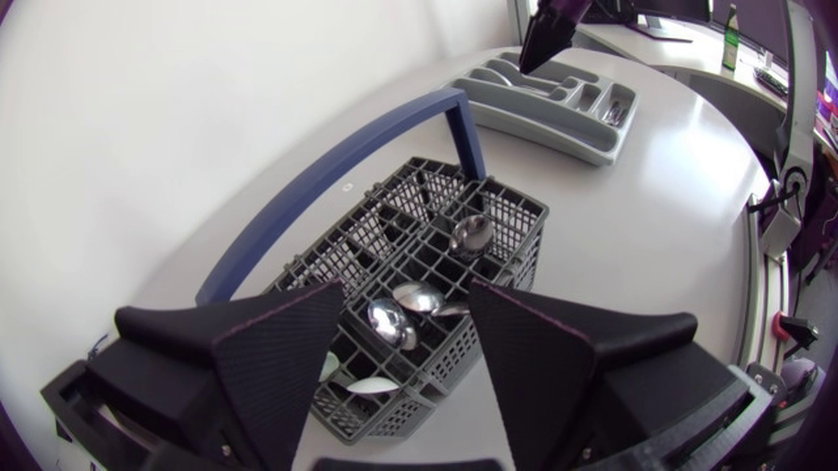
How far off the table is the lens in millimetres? 291
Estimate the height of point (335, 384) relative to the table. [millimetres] 117
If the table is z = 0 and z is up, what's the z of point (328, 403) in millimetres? 117
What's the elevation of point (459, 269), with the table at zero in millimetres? 120
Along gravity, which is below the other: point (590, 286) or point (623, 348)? point (590, 286)
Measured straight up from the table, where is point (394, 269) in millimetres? 122
